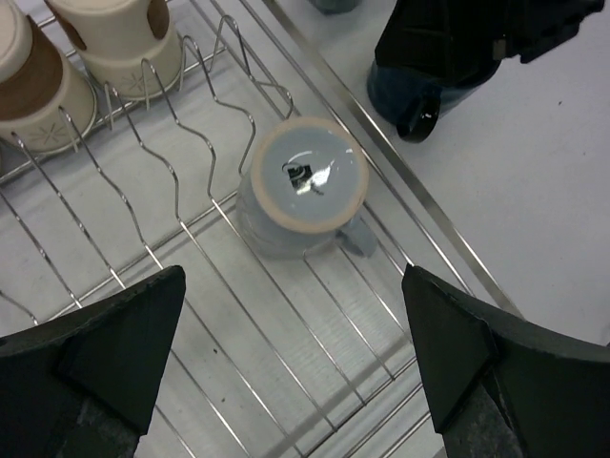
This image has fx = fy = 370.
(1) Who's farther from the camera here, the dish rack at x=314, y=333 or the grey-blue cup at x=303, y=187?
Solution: the dish rack
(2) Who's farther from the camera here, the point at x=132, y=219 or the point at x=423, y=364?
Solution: the point at x=132, y=219
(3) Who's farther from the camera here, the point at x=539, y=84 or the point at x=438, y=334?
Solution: the point at x=539, y=84
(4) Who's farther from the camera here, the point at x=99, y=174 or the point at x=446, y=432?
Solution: the point at x=99, y=174
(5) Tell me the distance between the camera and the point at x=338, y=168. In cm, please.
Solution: 20.8 cm
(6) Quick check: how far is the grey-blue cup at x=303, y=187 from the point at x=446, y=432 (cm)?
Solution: 13.6 cm
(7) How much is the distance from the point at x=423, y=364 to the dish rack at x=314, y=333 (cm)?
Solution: 19.1 cm
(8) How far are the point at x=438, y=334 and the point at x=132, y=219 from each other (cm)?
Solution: 26.9 cm
